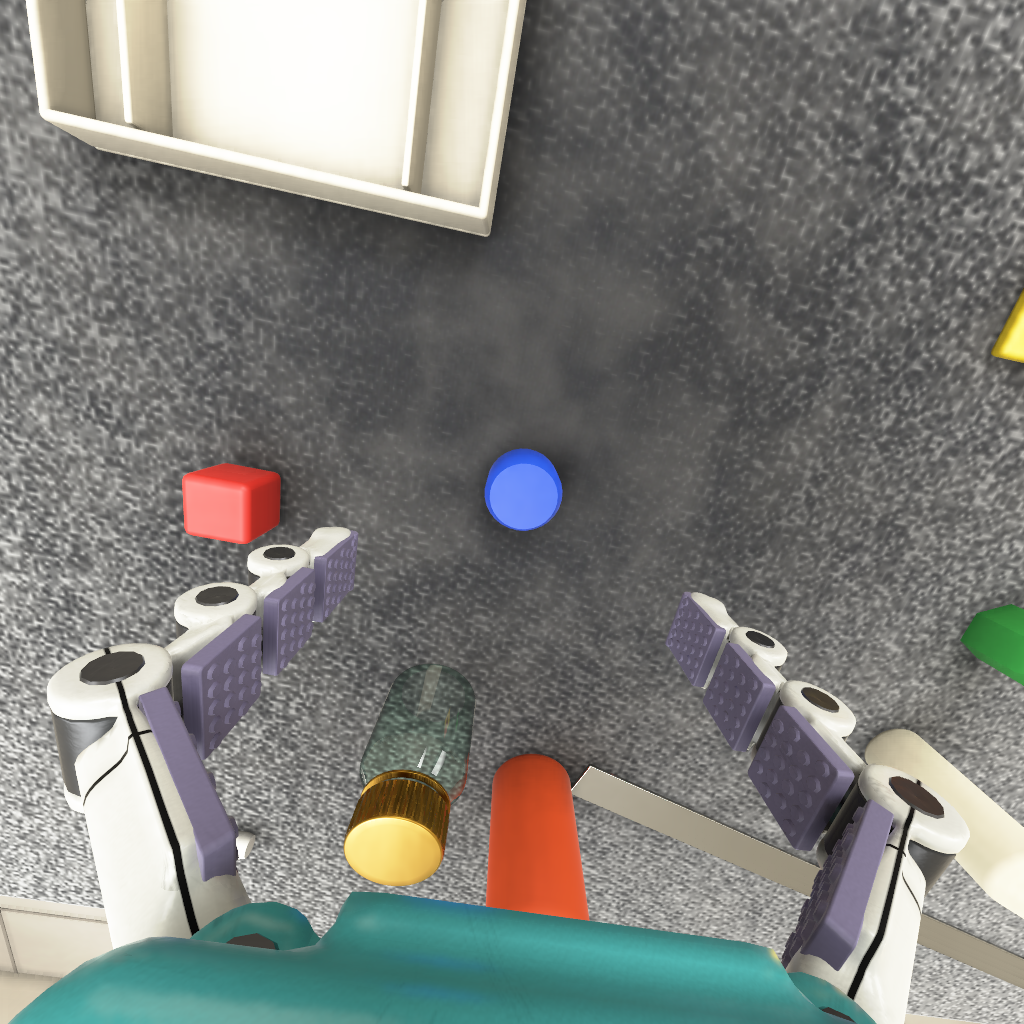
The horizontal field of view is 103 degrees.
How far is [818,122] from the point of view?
0.180m

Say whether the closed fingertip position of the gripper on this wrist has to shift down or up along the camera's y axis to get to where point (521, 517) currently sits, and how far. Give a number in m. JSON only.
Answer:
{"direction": "up", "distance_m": 0.025}

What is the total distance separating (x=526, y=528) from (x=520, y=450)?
0.139 feet

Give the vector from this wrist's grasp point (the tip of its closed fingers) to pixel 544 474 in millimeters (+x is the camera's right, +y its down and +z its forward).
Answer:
(14, -46, 53)

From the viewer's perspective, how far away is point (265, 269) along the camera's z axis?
19.9 centimetres

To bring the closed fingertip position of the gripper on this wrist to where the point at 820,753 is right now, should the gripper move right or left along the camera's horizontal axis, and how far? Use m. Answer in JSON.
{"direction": "right", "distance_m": 0.061}

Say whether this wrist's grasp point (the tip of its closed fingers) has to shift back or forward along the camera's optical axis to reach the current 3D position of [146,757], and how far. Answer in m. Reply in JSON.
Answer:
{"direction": "back", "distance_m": 0.091}

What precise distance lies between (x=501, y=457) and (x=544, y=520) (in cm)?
4.2

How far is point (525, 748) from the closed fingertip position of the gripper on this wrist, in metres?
0.199

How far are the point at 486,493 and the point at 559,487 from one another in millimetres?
37

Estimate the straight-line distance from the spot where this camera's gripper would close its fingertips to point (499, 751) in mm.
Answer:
202

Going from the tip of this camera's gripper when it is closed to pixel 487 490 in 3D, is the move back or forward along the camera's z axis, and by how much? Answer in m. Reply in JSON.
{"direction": "forward", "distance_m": 0.059}

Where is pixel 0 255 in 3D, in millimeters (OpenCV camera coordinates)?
(-248, -124, 198)

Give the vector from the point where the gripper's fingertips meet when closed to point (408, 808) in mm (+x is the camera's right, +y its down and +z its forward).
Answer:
(-48, 104, 35)

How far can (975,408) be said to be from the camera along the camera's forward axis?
21.6cm

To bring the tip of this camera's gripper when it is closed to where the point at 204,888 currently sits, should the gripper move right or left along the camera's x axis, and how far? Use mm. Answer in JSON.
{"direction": "left", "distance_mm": 39}

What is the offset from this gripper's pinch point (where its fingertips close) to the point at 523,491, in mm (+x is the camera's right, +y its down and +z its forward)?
(3, -38, 56)

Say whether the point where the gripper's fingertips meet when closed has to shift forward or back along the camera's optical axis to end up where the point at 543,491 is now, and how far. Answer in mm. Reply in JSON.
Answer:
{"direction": "forward", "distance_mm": 56}

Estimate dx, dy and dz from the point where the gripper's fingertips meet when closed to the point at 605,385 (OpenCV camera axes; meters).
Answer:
(0.047, -0.094, 0.067)

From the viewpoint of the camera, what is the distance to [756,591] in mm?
250
